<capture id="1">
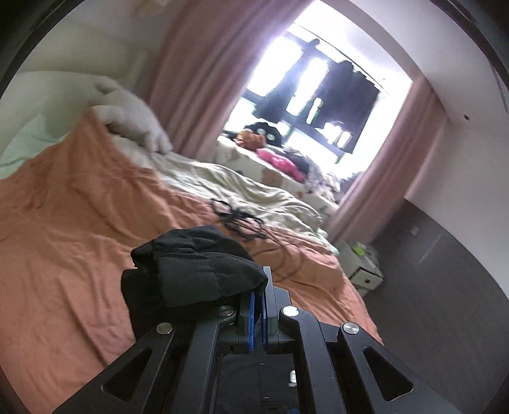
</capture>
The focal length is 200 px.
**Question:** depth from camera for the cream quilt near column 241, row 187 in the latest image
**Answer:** The estimated depth of the cream quilt near column 241, row 187 in the latest image from the camera is 1.07 m.

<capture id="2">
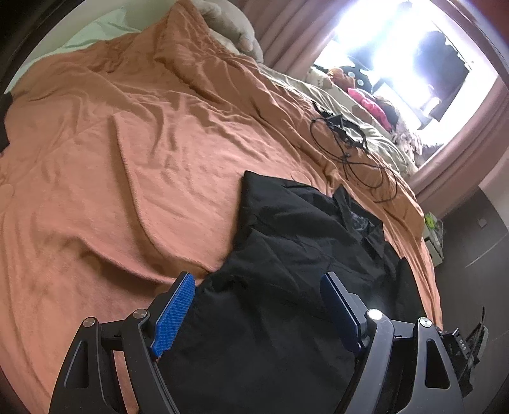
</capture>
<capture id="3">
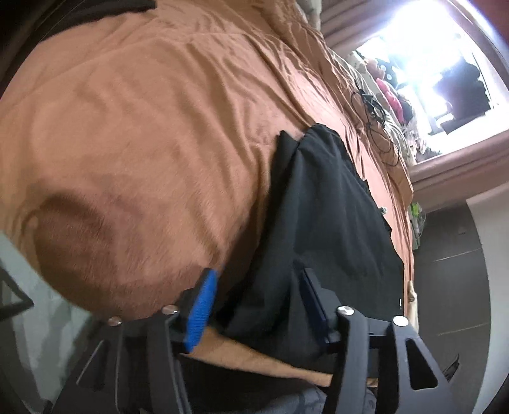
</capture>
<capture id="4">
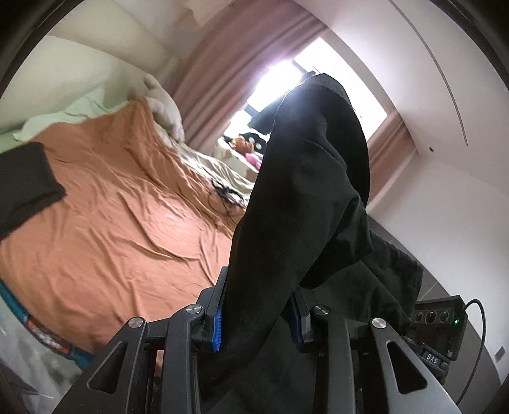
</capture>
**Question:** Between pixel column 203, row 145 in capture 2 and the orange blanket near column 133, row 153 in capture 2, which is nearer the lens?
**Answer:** Looking at the orange blanket near column 133, row 153 in capture 2 and pixel column 203, row 145 in capture 2, what sits nearer the lens is the orange blanket near column 133, row 153 in capture 2.

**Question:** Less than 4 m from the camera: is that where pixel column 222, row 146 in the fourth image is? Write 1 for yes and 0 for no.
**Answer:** 1

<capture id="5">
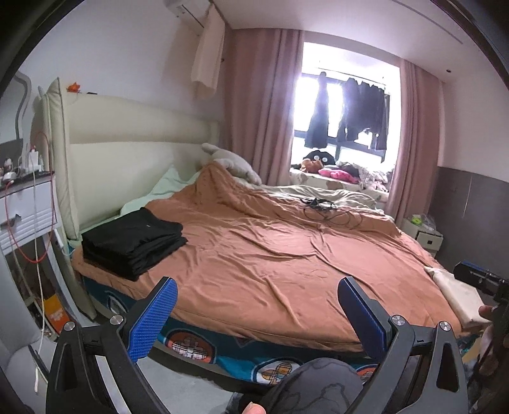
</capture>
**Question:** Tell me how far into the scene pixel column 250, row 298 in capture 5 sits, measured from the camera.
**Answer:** Relative to the camera, pixel column 250, row 298 in capture 5 sits at a depth of 0.47 m.

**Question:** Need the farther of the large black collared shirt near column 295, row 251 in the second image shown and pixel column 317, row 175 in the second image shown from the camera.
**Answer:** Between the large black collared shirt near column 295, row 251 in the second image shown and pixel column 317, row 175 in the second image shown, the greater distance from the camera belongs to pixel column 317, row 175 in the second image shown.

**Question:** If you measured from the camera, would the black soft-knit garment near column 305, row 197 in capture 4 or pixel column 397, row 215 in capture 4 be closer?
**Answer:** Measured from the camera, the closer of the black soft-knit garment near column 305, row 197 in capture 4 and pixel column 397, row 215 in capture 4 is the black soft-knit garment near column 305, row 197 in capture 4.

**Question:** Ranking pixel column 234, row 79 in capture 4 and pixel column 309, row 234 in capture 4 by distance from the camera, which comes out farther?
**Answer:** Between pixel column 234, row 79 in capture 4 and pixel column 309, row 234 in capture 4, the greater distance from the camera belongs to pixel column 234, row 79 in capture 4.

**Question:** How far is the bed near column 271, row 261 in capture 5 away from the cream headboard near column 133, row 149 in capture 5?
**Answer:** Taking depth into account, the bed near column 271, row 261 in capture 5 and the cream headboard near column 133, row 149 in capture 5 are 0.92 m apart.

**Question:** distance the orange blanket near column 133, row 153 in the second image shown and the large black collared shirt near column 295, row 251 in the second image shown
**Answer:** From the orange blanket near column 133, row 153 in the second image shown to the large black collared shirt near column 295, row 251 in the second image shown it is 0.25 m.

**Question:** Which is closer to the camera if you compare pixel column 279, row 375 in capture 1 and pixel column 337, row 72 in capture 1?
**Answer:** Between pixel column 279, row 375 in capture 1 and pixel column 337, row 72 in capture 1, the one more in the foreground is pixel column 279, row 375 in capture 1.

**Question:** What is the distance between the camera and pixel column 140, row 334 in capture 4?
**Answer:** Pixel column 140, row 334 in capture 4 sits 0.06 m from the camera.

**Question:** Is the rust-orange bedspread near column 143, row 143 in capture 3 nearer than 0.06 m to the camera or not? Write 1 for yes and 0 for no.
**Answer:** 0

